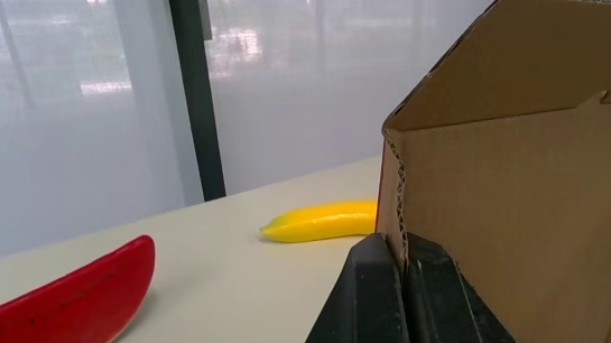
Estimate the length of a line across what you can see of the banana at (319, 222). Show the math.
Real span ≈ 3.6 cm
Edge pixels: (317, 205), (321, 238)
Span in the image = sqrt((321 - 317)^2 + (238 - 205)^2) = 33 px
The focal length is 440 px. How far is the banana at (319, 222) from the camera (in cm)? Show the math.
Depth = focal length * real span / span in the image = 440 * 3.6 / 33 = 48.0 cm
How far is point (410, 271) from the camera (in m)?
0.075
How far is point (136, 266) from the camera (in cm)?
32.5
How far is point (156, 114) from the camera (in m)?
0.653
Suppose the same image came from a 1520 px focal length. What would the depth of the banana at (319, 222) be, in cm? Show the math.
Depth = focal length * real span / span in the image = 1520 * 3.6 / 33 = 165.8 cm
